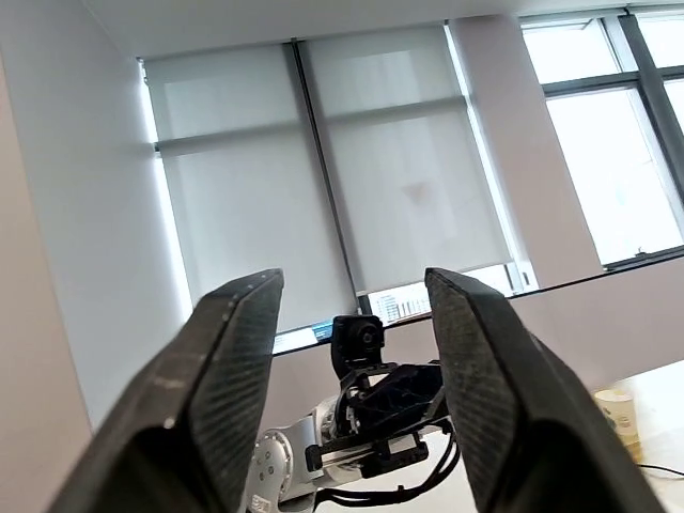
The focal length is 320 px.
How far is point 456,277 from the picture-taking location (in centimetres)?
8.3

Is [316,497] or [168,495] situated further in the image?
[316,497]

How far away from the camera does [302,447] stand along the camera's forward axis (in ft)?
0.86

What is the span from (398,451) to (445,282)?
20.0 centimetres

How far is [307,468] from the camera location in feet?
0.84

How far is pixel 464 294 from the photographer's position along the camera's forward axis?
2.80 inches

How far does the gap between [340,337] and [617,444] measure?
0.694 ft

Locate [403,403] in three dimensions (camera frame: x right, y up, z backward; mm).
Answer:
(37, -97, -227)

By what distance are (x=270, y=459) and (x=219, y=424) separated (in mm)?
256

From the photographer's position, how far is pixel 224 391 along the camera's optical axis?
0.207 ft

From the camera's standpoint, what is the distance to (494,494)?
0.06 m

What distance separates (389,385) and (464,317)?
6.81 inches

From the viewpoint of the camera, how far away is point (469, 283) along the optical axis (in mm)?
77

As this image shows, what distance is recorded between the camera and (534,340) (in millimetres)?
61

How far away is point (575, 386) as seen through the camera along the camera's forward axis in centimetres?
5.5

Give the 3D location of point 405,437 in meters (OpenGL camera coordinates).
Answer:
(0.040, -0.124, -0.234)

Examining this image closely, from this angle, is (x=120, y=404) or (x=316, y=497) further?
(x=316, y=497)

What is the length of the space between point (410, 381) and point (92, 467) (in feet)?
0.68

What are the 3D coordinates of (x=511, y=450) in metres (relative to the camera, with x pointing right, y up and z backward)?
(0.028, -0.032, -0.056)
